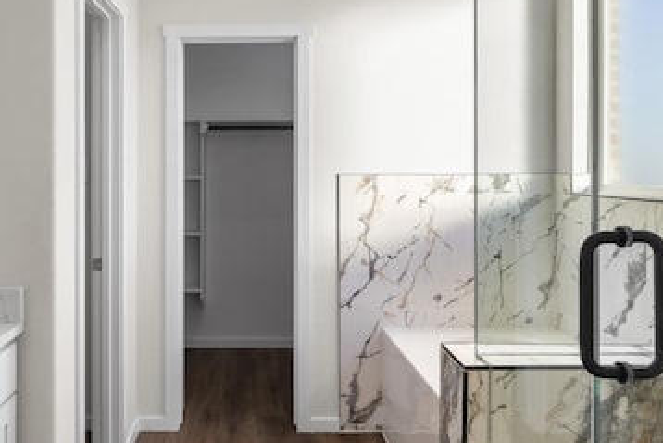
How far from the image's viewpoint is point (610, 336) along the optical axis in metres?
1.29

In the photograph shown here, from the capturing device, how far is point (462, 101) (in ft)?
11.7

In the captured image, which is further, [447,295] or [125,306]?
[447,295]

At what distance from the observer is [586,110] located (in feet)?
4.28

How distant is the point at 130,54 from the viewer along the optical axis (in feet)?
10.2

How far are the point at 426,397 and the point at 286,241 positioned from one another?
257cm

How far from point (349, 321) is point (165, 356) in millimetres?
946

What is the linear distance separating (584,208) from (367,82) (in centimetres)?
231

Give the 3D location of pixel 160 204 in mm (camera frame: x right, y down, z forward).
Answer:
(-872, -84, 3402)

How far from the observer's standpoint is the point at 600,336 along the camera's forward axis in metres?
1.30

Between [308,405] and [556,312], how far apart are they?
234 centimetres

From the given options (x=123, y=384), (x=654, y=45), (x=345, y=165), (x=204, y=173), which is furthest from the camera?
(x=204, y=173)

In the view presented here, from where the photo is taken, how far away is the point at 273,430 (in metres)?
3.54

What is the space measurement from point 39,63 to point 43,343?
78 centimetres

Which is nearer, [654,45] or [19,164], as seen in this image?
[654,45]

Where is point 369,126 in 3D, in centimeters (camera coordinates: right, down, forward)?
(18, -49, 353)

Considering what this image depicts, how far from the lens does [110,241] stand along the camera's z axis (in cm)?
293

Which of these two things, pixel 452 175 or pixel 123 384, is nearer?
pixel 123 384

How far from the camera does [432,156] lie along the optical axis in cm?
358

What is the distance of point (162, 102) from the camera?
3.37 metres

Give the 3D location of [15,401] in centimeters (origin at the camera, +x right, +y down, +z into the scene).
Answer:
(-88, 50, 184)

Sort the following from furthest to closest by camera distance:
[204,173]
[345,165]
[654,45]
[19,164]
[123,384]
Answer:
[204,173] > [345,165] > [123,384] > [19,164] > [654,45]

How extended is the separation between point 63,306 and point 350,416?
201cm
